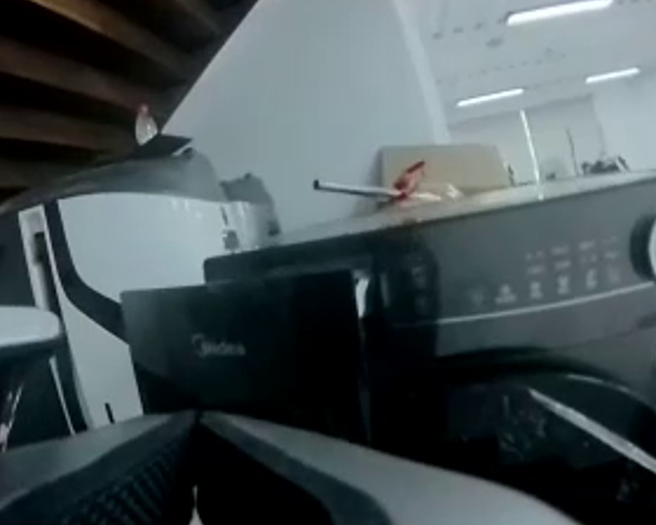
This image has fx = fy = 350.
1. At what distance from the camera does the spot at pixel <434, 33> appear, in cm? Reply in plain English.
The spot at pixel <434, 33> appears at a camera distance of 375.6 centimetres.
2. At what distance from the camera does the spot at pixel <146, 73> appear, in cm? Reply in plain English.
The spot at pixel <146, 73> appears at a camera distance of 149.0 centimetres.
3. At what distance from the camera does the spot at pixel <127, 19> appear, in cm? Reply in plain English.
The spot at pixel <127, 19> appears at a camera distance of 116.6 centimetres.
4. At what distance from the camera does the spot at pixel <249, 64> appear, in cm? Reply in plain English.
The spot at pixel <249, 64> appears at a camera distance of 171.1 centimetres.
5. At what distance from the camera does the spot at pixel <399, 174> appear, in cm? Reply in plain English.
The spot at pixel <399, 174> appears at a camera distance of 168.1 centimetres.
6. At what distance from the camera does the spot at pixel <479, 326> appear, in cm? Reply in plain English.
The spot at pixel <479, 326> appears at a camera distance of 34.0 centimetres.
